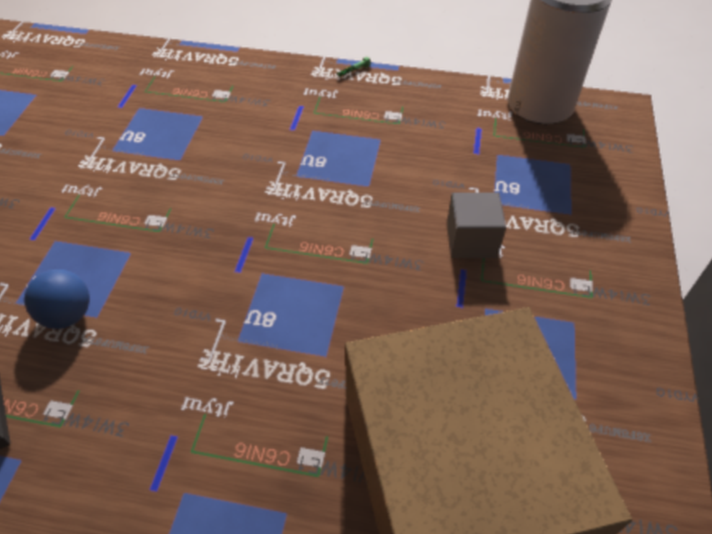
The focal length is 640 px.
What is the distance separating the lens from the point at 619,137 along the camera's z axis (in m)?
0.601

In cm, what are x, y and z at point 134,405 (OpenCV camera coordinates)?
(-14.9, 9.4, 42.8)

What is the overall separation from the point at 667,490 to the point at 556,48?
1.180 feet

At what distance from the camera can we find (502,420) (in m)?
0.349

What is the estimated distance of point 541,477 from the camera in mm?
329

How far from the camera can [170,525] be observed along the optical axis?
38.1 cm

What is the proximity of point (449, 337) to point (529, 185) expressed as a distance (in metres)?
0.234

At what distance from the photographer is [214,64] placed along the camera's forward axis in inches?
26.36

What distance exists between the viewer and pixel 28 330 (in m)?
0.465

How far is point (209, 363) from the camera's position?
449 millimetres

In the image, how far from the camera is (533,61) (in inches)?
22.28

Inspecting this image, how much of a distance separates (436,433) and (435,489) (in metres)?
0.030

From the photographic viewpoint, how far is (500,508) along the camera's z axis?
1.048 ft

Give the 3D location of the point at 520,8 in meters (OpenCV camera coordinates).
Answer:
(0.566, -0.888, 2.197)

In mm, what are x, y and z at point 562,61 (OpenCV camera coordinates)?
(179, -178, 553)
